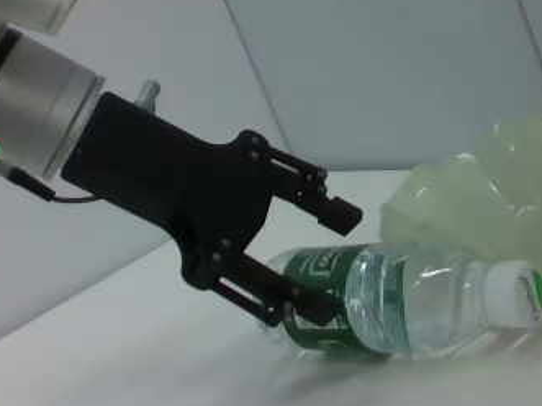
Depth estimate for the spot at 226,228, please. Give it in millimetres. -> I'd say 466 millimetres.
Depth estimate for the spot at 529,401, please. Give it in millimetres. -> I'd say 446 millimetres.
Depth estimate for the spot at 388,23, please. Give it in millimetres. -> I'd say 799 millimetres.
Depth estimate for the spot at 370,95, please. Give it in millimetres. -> I'd say 871 millimetres.
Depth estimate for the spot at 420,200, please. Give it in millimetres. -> I'd say 630 millimetres.
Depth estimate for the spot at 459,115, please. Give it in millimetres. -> I'd say 785 millimetres.
